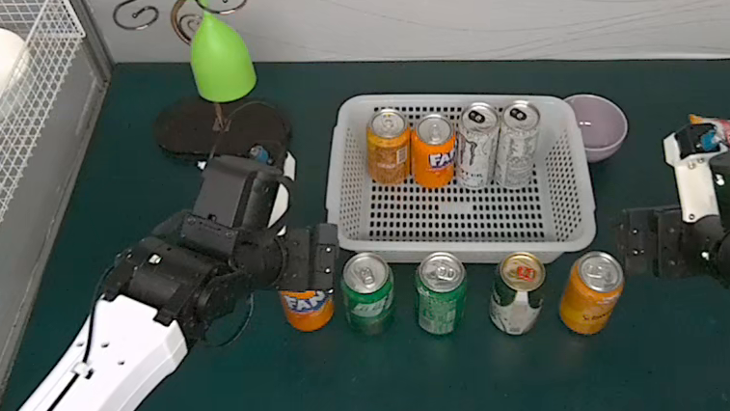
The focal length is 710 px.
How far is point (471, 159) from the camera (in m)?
1.01
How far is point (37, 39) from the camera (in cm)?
72.7
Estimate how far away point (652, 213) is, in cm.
68.7
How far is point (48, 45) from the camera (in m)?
0.75
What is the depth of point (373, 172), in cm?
106.0
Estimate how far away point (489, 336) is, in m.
0.94
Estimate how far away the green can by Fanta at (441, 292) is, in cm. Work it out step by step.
Endpoints: (441, 248), (441, 336)
Real size ≈ 11.7 cm
Apparent size = 336 - 248 = 88 px
Depth = focal length · real size / apparent size = 710 · 11.7 / 88 = 94.4 cm
